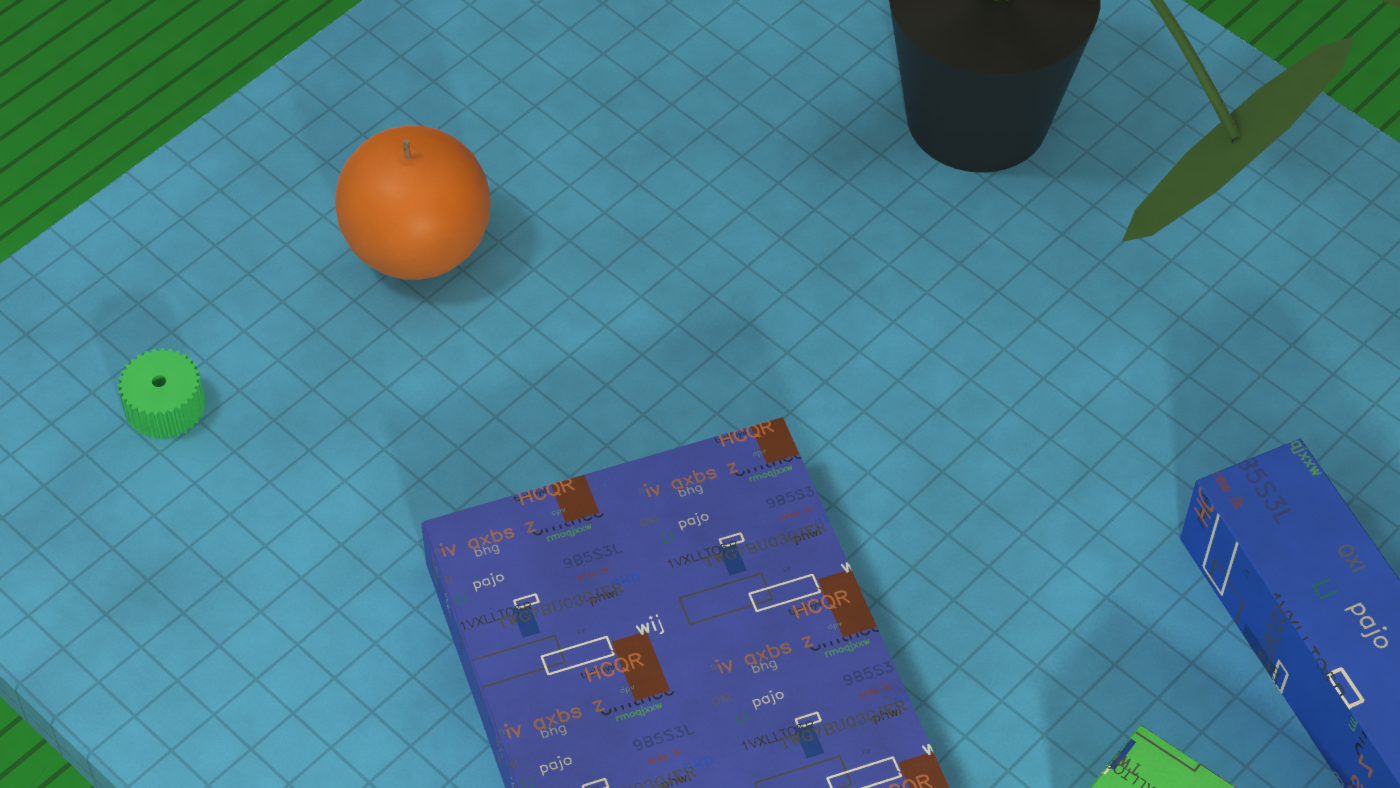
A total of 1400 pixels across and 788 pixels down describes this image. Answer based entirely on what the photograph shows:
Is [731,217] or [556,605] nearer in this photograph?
[556,605]

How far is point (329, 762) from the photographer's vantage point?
44.09 inches

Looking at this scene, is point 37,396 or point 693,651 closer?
point 693,651

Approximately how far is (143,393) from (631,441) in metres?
0.200

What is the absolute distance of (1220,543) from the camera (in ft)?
3.754

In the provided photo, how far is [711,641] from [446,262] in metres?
0.216

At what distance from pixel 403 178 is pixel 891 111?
0.768ft

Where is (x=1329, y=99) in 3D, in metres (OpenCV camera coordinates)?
(0.283, -0.132, 1.315)

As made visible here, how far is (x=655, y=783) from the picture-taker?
3.546 ft

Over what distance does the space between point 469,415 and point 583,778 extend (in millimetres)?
194

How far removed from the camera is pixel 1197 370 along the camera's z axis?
1.229m

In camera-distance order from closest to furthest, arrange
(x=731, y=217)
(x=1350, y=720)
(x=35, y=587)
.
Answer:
(x=1350, y=720), (x=35, y=587), (x=731, y=217)

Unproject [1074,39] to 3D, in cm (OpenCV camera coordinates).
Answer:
(15.7, -14.8, 122.6)

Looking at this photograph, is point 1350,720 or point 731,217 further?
point 731,217

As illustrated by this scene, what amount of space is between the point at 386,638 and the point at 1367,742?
37.8 centimetres

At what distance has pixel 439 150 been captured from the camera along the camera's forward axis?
3.994 ft

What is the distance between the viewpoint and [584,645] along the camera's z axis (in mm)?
1114

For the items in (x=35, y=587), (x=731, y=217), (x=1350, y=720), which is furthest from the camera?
(x=731, y=217)

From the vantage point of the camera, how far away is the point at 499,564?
1134 mm

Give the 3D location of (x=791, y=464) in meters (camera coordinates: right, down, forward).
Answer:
(0.036, 0.028, 1.162)

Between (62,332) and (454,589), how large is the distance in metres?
0.228

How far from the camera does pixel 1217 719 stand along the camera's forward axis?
3.722 ft

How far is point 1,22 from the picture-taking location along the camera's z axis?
233.9cm
